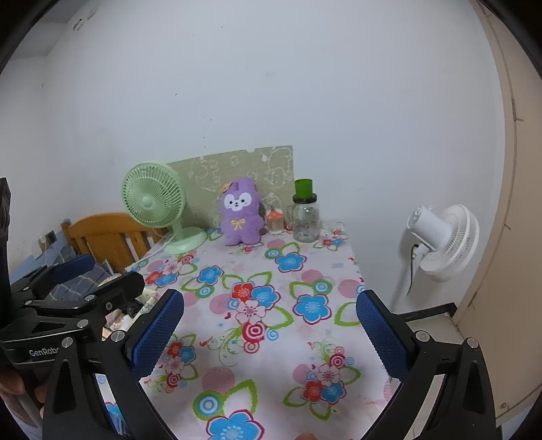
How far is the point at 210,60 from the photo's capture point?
514 mm

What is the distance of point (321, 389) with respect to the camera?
0.814ft

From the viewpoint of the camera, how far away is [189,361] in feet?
1.015

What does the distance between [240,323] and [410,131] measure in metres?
0.791

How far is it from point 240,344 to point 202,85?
76.6 cm

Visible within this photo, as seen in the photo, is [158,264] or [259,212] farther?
[259,212]

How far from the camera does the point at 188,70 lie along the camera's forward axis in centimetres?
53.2

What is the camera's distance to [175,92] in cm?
57.5

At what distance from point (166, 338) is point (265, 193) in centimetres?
68.3

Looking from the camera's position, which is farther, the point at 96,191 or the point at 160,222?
the point at 96,191

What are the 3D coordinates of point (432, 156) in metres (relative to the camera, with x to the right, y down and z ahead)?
(0.614, -0.286, 0.572)

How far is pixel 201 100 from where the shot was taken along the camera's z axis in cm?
59.0

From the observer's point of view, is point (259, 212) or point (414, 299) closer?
point (259, 212)

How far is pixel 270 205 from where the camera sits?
75.6 centimetres

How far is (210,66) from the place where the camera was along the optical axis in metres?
0.527

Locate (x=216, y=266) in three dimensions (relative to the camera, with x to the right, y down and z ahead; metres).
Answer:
(-0.151, 0.100, 0.580)

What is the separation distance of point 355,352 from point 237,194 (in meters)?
0.566

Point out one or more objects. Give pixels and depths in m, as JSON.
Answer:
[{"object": "table", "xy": [298, 342], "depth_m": 0.337}]
